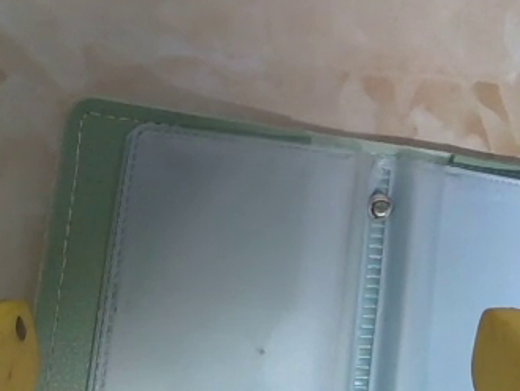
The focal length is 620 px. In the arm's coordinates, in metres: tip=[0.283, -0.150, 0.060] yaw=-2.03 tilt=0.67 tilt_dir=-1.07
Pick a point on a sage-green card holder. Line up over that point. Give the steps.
Sage-green card holder: at (263, 297)
Going straight down, the gripper lands at: (170, 282)
Error right in the image ≈ 0.021 m
Error up in the image ≈ -0.005 m
Image right, in the arm's axes = (cos(yaw), sin(yaw)) = (cos(-2.03), sin(-2.03)) = (-0.443, -0.896)
Image up, in the arm's axes = (-sin(yaw), cos(yaw)) = (0.896, -0.443)
Move = error right × image right + error up × image up = 0.021 × (-0.443, -0.896) + (-0.005) × (0.896, -0.443) = (-0.014, -0.017) m
New position = tip + move = (0.283, -0.150) + (-0.014, -0.017) = (0.269, -0.167) m
Length of the move = √((-0.014)² + (-0.017)²) = 0.022 m
Lined up to begin with (within 0.02 m)? 0.022 ≥ 0.02, so no
